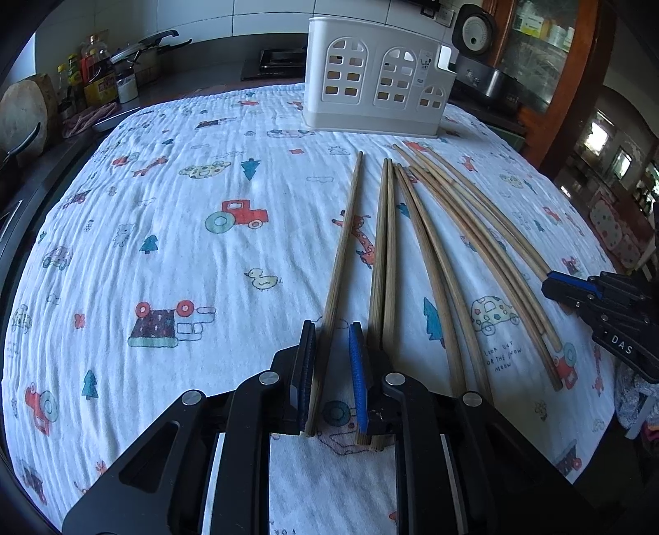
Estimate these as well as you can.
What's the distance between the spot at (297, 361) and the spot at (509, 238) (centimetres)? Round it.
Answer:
approx. 22 cm
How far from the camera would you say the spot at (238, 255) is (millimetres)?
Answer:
approx. 150 mm
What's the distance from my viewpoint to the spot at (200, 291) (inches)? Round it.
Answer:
approx. 5 in
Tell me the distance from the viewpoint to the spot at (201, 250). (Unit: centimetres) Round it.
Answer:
approx. 15 cm
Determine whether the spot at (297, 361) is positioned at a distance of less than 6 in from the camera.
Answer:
yes
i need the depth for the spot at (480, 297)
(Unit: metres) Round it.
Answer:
approx. 0.15 m
